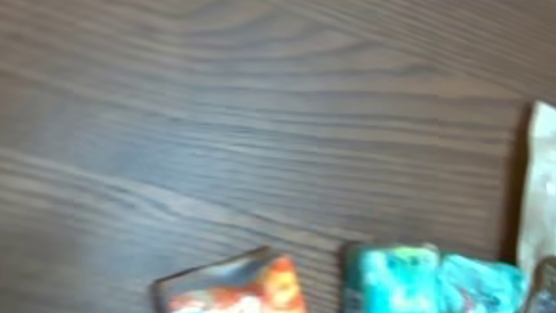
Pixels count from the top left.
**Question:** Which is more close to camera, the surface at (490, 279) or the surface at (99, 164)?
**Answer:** surface at (99, 164)

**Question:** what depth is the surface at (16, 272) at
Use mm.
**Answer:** 310

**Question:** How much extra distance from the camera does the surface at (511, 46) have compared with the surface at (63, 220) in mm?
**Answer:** 123

